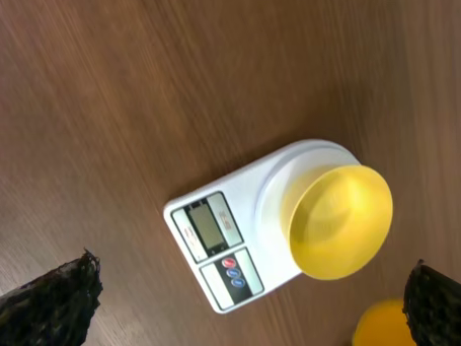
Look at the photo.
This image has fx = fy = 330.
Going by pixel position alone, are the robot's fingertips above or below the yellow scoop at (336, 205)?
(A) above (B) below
B
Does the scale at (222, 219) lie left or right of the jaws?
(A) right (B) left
B
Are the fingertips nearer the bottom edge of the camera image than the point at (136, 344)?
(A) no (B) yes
A
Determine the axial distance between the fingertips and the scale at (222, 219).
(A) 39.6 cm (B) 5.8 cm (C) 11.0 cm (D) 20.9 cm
D
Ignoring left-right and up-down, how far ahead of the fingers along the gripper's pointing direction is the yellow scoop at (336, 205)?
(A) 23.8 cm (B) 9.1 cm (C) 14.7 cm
A
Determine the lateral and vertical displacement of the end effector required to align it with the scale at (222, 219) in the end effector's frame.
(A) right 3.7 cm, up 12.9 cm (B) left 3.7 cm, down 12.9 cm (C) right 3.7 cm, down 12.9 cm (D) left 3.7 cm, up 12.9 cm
B
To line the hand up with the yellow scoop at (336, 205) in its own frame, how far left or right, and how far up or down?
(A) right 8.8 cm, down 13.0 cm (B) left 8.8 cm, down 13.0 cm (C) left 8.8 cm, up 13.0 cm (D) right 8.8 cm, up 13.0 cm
A
